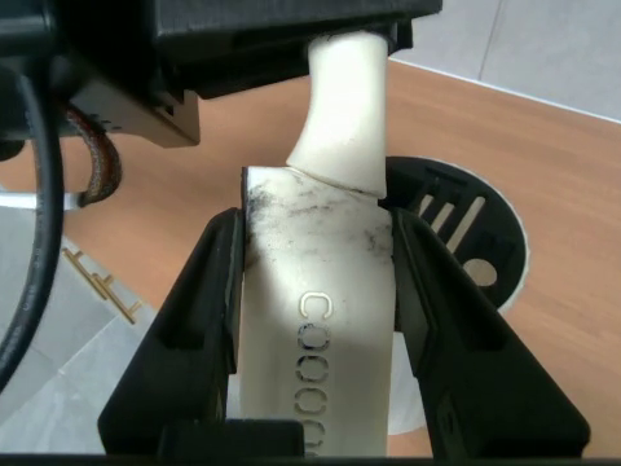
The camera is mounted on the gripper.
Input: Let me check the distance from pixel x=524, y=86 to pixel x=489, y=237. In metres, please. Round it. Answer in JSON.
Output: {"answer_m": 0.49}
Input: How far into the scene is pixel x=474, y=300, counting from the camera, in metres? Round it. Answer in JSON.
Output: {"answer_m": 0.09}
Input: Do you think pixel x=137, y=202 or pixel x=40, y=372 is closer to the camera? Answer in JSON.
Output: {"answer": "pixel x=137, y=202"}
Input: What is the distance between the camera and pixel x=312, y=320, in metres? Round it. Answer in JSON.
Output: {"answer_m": 0.12}
